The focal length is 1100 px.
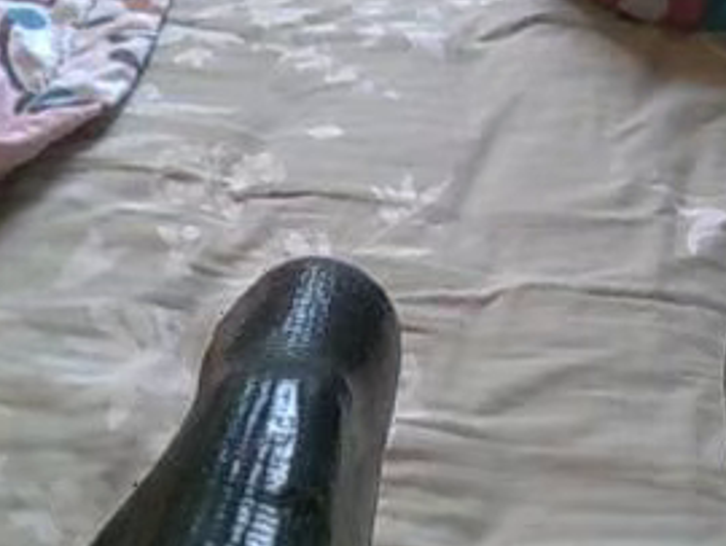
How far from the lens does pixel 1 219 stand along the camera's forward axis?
0.62 m

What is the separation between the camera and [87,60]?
736 millimetres

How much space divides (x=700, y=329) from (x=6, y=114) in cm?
42.9

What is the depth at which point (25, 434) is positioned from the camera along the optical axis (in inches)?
19.51

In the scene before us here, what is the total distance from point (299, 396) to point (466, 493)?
0.42 meters

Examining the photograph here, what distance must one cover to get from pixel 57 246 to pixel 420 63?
31.5cm

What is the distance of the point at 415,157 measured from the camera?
0.70 m

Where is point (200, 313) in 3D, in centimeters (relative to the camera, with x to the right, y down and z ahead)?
(-8.3, 2.1, 56.9)

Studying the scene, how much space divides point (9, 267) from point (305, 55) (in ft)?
0.97

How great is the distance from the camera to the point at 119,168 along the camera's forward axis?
66.8 cm

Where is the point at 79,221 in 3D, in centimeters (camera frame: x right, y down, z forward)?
(-15.7, -2.8, 62.3)

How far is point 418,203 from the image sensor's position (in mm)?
658

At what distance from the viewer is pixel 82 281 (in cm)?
58.3

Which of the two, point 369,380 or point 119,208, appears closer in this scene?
point 369,380

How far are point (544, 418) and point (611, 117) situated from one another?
0.30m

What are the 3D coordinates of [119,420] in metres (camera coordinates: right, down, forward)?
(-0.110, 0.068, 0.506)

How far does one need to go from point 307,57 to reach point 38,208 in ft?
0.81

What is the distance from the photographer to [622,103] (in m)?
0.77

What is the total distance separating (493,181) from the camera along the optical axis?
0.68 m

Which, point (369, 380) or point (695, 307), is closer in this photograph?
point (369, 380)
